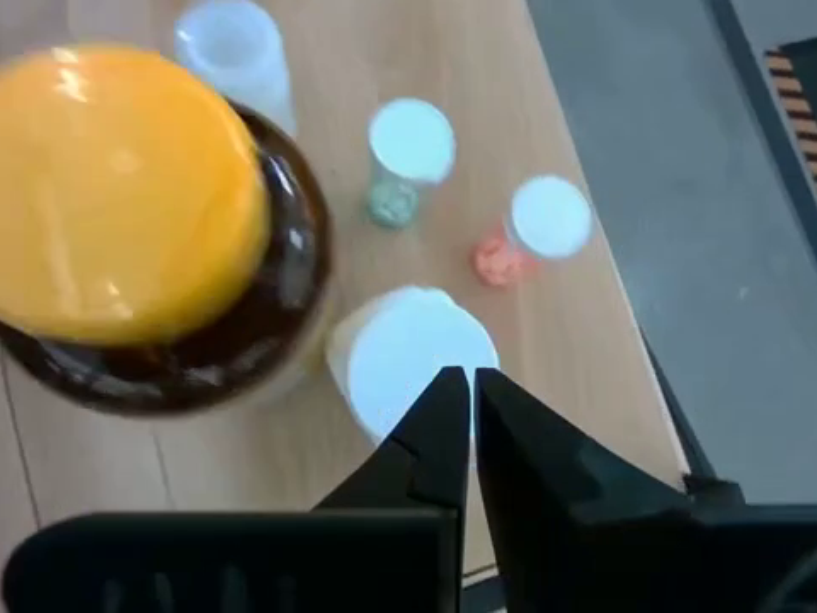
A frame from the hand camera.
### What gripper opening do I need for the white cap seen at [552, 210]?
0.027 m

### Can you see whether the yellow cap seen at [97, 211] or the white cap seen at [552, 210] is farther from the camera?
The white cap

